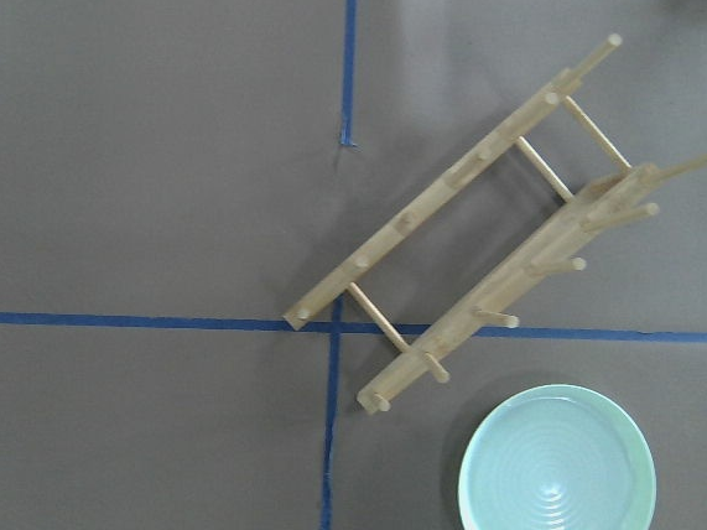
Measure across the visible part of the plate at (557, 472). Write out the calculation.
Real size ≈ 18.1 cm
Edges: (461, 467), (653, 467)
Size in pixels = 653 − 461 = 192 px
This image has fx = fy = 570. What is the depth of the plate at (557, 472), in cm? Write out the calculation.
Distance = focal length × real size / size in pixels = 570 × 18.1 / 192 = 53.7 cm
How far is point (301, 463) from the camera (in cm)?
52.1
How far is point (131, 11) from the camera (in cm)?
54.5
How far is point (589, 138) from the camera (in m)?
0.571
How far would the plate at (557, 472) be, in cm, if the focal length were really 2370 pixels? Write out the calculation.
Distance = focal length × real size / size in pixels = 2370 × 18.1 / 192 = 223.4 cm
